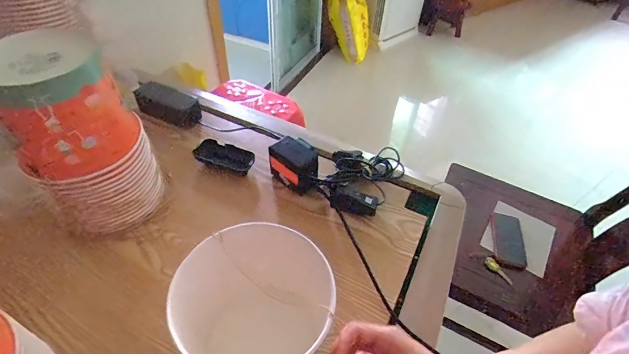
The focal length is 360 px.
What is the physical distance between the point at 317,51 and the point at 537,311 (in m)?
2.05

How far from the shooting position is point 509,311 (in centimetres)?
90.1

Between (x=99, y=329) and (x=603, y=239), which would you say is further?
(x=603, y=239)

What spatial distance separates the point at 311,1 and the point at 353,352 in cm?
223.1

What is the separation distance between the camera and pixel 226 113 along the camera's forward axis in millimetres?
788

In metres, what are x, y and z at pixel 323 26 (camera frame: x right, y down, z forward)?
(0.058, -0.993, 2.378)

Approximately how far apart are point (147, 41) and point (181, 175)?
96.8cm

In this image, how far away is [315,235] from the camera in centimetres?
57.7

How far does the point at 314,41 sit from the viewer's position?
2408 mm

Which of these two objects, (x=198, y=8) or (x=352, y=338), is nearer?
(x=352, y=338)

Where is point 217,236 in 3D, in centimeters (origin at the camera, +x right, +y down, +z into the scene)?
(-10.7, 6.6, 39.8)

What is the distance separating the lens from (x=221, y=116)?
0.77 m

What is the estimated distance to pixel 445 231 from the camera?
684mm

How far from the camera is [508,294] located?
890 mm

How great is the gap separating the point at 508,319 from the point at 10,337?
0.99m

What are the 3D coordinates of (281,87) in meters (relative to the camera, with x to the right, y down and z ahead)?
(-0.220, -0.603, 2.432)

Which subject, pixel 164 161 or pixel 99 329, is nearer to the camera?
pixel 99 329

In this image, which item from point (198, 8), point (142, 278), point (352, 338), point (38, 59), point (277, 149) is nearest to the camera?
point (352, 338)

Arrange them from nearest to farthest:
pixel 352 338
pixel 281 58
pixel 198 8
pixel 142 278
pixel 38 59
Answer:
pixel 352 338
pixel 38 59
pixel 142 278
pixel 198 8
pixel 281 58

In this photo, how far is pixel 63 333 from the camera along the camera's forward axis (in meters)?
0.45

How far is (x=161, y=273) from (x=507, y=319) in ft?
2.75

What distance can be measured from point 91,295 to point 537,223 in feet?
3.53

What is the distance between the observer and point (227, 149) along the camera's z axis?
655mm
